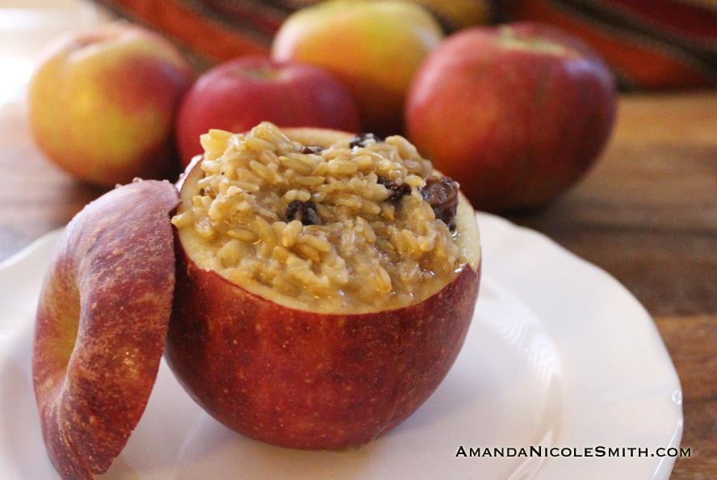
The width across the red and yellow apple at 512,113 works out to 84 mm.
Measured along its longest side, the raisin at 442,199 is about 15 mm.
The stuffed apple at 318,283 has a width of 78 mm.
